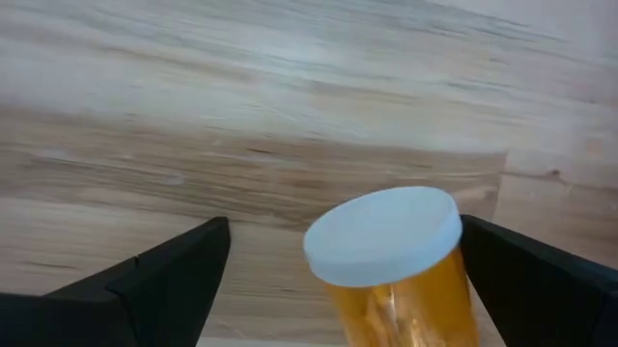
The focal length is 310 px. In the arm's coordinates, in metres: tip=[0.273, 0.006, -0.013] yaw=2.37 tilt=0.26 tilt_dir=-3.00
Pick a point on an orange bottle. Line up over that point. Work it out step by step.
Orange bottle: pixel (396, 255)
Spot straight below the gripper: (340, 230)
Gap right in the picture: about 0.010 m
Gap up in the picture: about 0.000 m
Picture right, in the arm's axes = (cos(yaw), sin(yaw)) = (cos(2.37), sin(2.37)) = (-0.717, 0.697)
Picture up, in the arm's axes = (-sin(yaw), cos(yaw)) = (-0.697, -0.717)
Move = gap right * picture right + gap up * picture up = 0.010 * (-0.717, 0.697) + 0.000 * (-0.697, -0.717) = (-0.007, 0.007) m
Target = tip + move = (0.273, 0.006) + (-0.007, 0.007) = (0.266, 0.013) m
Length of the move = sqrt((-0.007)^2 + 0.007^2) = 0.010 m
Lined up to begin with (within 0.02 m)? 0.010 < 0.02, so yes
